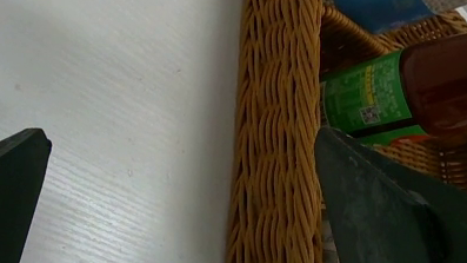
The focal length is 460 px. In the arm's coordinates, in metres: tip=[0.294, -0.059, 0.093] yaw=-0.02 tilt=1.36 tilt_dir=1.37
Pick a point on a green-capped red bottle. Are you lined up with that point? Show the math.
Green-capped red bottle: at (435, 87)
Where the gripper would land, going straight down: (66, 180)
Offset right in the image: about 0.141 m
Offset up in the image: about 0.048 m
Image right, in the arm's axes = (cos(yaw), sin(yaw)) = (cos(-0.02), sin(-0.02)) = (1.000, -0.020)
Image up, in the arm's axes = (-sin(yaw), cos(yaw)) = (0.020, 1.000)
Move = offset right * image right + offset up * image up = 0.141 * (1.000, -0.020) + 0.048 * (0.020, 1.000) = (0.142, 0.045) m
New position = tip + move = (0.294, -0.059) + (0.142, 0.045) = (0.436, -0.014) m
Length of the move = sqrt(0.142^2 + 0.045^2) = 0.149 m
Lined up (within 0.02 m)? 0.149 >= 0.02, so no
